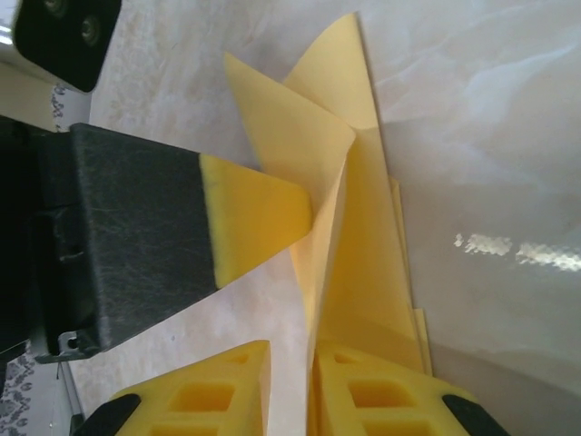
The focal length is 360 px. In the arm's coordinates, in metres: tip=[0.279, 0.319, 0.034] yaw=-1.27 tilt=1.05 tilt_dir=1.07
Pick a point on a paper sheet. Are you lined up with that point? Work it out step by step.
Paper sheet: pixel (363, 254)
Spot straight below the gripper: (354, 348)
Offset right in the image ≈ 0.005 m
Offset up in the image ≈ 0.028 m
Image right, in the arm's axes = (cos(yaw), sin(yaw)) = (cos(-1.27), sin(-1.27)) = (0.296, -0.955)
Image up, in the arm's axes = (-sin(yaw), cos(yaw)) = (0.955, 0.296)
Move = offset right × image right + offset up × image up = 0.005 × (0.296, -0.955) + 0.028 × (0.955, 0.296) = (0.028, 0.004) m
New position = tip + move = (0.279, 0.319) + (0.028, 0.004) = (0.307, 0.323) m
Length of the move = √(0.028² + 0.004²) = 0.028 m
Lined up (within 0.02 m)? 0.028 ≥ 0.02, so no
